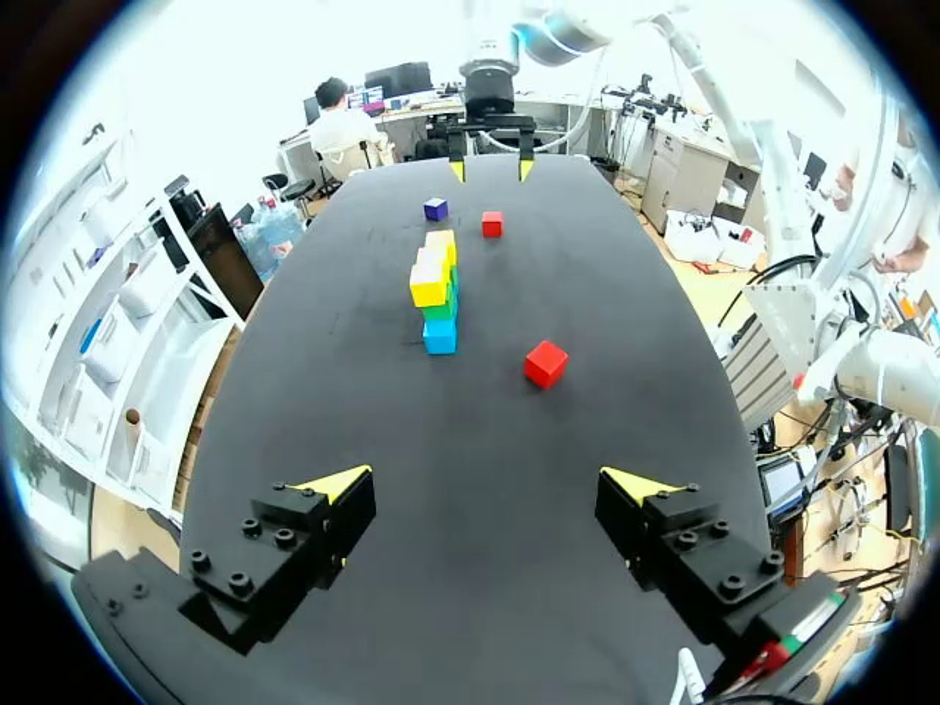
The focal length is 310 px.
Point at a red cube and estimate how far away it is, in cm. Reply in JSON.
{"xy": [547, 363], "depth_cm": 29.1}
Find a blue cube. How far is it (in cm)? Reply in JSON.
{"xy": [435, 209], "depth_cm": 49.1}
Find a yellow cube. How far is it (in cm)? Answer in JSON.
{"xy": [429, 287], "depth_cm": 28.1}
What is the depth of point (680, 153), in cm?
130.2
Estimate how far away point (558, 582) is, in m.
0.197
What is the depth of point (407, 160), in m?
2.395
